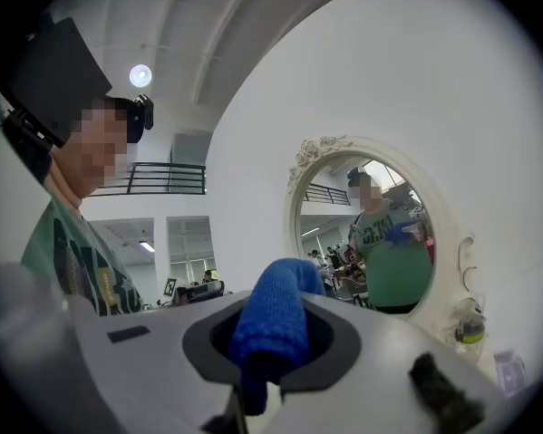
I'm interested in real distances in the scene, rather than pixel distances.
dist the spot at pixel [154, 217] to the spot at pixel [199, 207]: 2.8 ft
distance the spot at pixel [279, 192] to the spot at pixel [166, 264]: 7.2 ft
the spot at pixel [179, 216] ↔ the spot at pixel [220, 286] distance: 8.1 ft
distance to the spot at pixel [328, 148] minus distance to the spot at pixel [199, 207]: -6.8 ft
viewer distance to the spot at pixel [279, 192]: 2.2 ft
